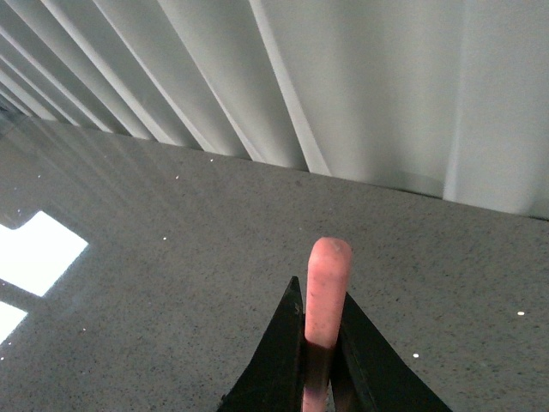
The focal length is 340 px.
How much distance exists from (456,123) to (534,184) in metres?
0.12

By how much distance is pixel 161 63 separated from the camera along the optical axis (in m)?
0.50

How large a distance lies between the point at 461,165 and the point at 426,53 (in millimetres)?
125

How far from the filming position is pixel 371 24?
0.33m

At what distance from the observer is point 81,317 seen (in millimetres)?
534

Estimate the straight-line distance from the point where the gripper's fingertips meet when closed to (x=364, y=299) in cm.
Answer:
31.2

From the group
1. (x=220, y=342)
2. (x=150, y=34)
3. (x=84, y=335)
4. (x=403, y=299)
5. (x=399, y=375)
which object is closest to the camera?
(x=399, y=375)

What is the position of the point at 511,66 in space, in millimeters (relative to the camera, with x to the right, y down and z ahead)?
(180, -109, 257)

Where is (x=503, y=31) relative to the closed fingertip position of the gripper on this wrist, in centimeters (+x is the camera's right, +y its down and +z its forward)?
(15.2, -14.8, 13.8)

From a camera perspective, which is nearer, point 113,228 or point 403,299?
point 403,299

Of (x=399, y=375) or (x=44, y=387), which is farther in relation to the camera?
(x=44, y=387)

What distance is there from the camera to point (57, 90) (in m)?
0.82

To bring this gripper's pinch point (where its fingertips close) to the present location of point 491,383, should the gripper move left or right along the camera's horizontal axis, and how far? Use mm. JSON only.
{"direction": "right", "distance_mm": 183}

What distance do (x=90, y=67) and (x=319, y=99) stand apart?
477 mm

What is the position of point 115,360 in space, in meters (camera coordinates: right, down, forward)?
(-0.216, 0.204, 0.458)

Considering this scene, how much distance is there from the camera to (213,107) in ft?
1.84

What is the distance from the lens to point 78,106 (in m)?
0.81

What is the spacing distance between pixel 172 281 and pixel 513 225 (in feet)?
1.47

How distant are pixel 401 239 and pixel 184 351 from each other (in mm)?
303

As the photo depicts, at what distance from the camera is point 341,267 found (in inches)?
2.72

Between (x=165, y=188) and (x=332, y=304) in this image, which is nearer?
(x=332, y=304)

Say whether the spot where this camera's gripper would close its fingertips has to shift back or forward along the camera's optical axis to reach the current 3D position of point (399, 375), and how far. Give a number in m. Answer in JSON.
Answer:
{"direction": "back", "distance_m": 0.037}

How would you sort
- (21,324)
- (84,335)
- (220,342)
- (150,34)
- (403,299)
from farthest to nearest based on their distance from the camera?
(21,324)
(84,335)
(150,34)
(220,342)
(403,299)

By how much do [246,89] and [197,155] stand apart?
0.827ft

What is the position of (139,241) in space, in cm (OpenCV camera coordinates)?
(-23.7, 5.5, 59.4)

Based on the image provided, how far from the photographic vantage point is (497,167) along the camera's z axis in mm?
349

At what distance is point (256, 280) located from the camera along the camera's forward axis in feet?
1.50
